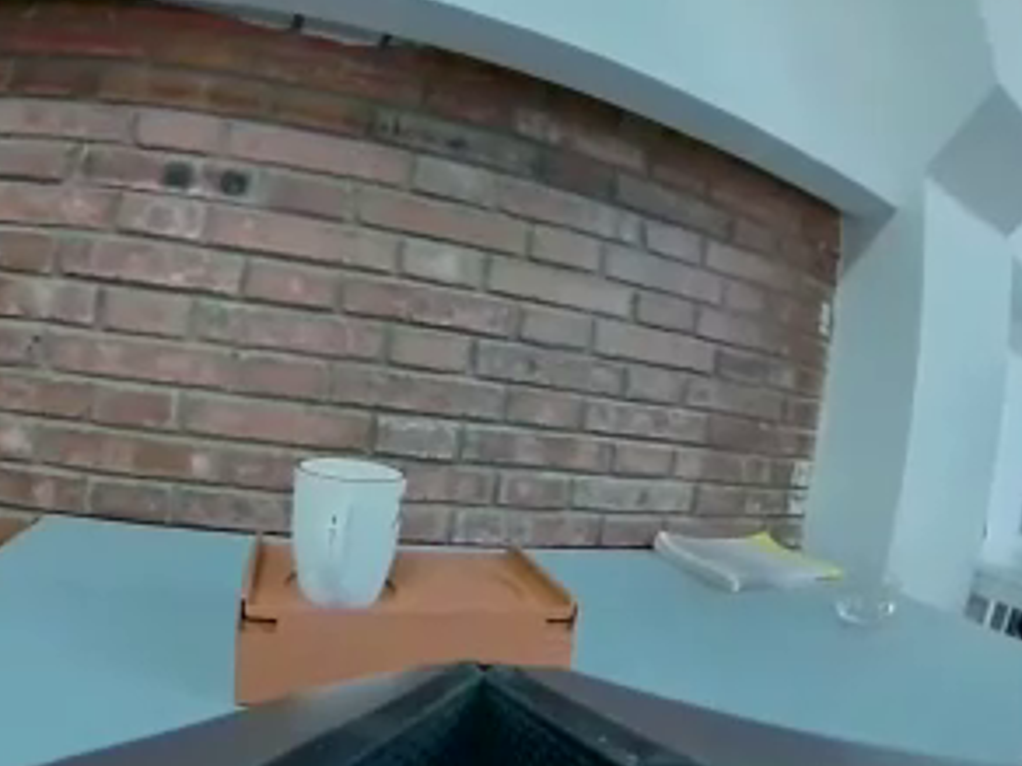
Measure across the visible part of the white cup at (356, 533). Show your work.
Actual size ≈ 6.8 cm
Opposite edges: (292, 526), (396, 538)
Apparent size = √((396 − 292)² + (538 − 526)²) = 105 px
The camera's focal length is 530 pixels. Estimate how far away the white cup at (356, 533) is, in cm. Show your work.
Depth = focal length × actual size / apparent size = 530 × 6.8 / 105 = 34.3 cm
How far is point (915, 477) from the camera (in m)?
0.749
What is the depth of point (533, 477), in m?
0.744
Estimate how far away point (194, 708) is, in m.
0.296
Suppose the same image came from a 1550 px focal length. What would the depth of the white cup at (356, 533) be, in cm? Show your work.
Depth = focal length × actual size / apparent size = 1550 × 6.8 / 105 = 100.4 cm
